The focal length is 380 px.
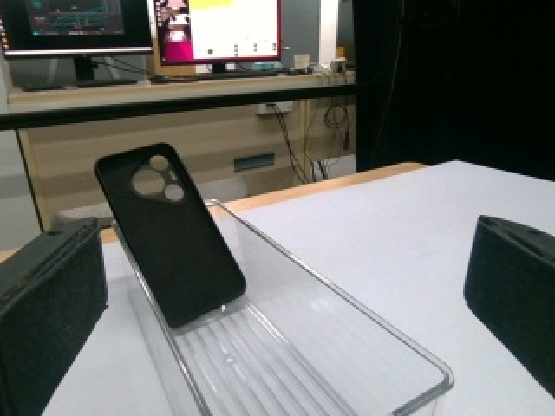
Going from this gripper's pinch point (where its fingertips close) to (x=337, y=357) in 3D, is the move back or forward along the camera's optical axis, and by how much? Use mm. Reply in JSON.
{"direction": "forward", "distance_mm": 113}

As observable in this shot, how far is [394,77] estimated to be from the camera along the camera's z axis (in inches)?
57.97

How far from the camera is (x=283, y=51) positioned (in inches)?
100.39

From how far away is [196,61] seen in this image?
1.80 metres

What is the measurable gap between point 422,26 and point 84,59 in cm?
143.0

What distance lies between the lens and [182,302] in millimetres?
297

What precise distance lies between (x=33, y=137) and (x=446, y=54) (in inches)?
59.67

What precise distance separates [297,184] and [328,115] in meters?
0.37

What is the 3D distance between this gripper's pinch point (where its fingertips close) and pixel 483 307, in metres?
0.06

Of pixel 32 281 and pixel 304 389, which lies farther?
pixel 304 389

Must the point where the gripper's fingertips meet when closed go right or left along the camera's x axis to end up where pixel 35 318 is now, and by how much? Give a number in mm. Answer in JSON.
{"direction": "left", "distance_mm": 40}

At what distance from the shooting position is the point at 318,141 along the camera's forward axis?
6.171 ft

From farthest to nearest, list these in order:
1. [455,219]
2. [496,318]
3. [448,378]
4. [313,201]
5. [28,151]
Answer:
1. [28,151]
2. [313,201]
3. [455,219]
4. [448,378]
5. [496,318]

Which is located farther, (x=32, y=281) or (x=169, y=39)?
(x=169, y=39)

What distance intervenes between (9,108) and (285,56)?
1.79 m

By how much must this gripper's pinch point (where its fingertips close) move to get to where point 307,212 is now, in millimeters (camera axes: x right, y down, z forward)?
(41, -1, 407)

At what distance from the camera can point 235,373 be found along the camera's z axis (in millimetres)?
248

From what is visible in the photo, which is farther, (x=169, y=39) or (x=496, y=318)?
(x=169, y=39)

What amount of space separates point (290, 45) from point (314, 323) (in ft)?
8.57

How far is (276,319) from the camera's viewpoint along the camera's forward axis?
0.951 ft

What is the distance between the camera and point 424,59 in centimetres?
149.4

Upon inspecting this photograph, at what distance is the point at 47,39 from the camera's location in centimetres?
146.1

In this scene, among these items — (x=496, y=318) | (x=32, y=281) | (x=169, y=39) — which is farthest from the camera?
(x=169, y=39)

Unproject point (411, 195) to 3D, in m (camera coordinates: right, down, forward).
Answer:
(0.198, -0.019, 0.580)

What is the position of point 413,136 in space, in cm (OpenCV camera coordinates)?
(55.8, -29.8, 160.7)

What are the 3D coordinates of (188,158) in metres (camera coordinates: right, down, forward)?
(-0.376, -0.207, 1.552)

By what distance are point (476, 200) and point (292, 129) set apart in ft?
4.23
